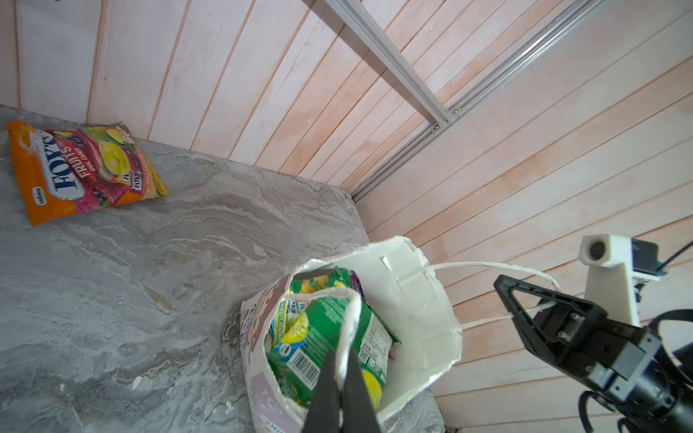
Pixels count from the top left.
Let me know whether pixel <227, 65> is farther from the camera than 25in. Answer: No
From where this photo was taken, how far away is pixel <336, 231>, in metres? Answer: 0.712m.
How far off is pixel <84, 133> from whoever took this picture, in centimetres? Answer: Close to 34.6cm.
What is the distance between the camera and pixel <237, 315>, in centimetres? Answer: 40.4cm, roughly.
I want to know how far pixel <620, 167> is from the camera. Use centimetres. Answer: 51.3cm from the camera.
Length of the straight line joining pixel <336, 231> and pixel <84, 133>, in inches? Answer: 20.9in
